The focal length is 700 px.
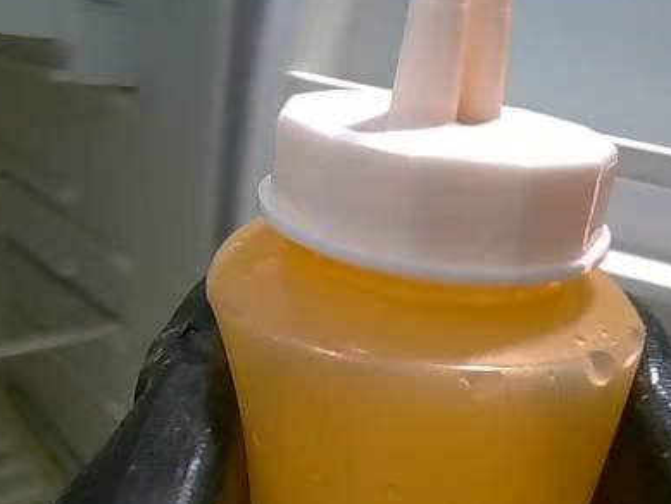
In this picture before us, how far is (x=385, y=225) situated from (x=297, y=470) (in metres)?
0.025

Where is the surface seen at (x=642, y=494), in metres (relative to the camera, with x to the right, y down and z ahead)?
(0.029, 0.023, 0.063)

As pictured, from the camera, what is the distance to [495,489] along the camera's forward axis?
2.45 inches

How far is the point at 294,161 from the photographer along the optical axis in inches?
2.59

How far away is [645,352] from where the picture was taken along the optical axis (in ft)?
0.227

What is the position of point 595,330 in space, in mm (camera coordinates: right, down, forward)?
(25, 8, 65)

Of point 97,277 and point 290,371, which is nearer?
point 290,371

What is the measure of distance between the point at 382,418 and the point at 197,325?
0.024 meters

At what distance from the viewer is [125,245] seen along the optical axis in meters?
0.470

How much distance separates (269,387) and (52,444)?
620 millimetres

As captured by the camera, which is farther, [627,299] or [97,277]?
[97,277]

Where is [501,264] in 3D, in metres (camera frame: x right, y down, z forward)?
(0.015, 0.001, 0.062)

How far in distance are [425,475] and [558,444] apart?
0.013 metres

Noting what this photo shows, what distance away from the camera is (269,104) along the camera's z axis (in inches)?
10.55

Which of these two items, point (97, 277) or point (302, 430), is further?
point (97, 277)

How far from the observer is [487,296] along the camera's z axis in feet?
0.207

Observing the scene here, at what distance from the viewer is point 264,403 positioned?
6.4cm

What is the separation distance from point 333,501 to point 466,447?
1.4 cm

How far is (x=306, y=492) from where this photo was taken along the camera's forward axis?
0.065 m

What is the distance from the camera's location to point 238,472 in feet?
0.214
